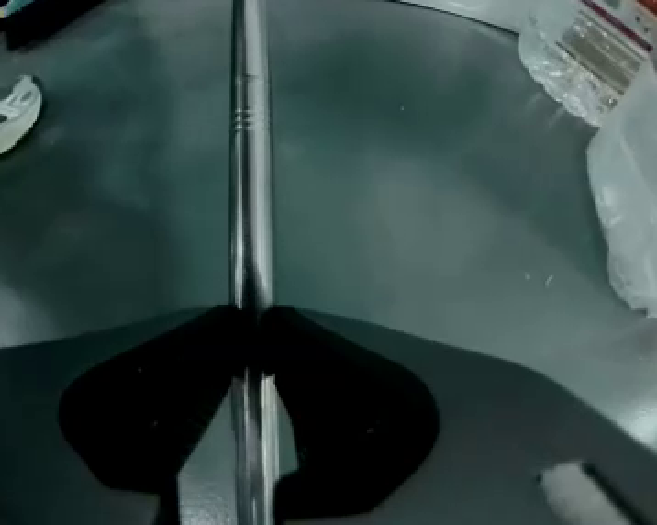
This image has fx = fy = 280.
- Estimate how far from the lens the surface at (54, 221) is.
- 17.3 centimeters
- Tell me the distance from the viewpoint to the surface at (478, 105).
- 30.6 centimeters
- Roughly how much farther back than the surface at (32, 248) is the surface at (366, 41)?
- 15.5 centimeters
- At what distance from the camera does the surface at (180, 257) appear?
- 19.3 centimeters
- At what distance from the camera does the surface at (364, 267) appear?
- 22.0 centimeters
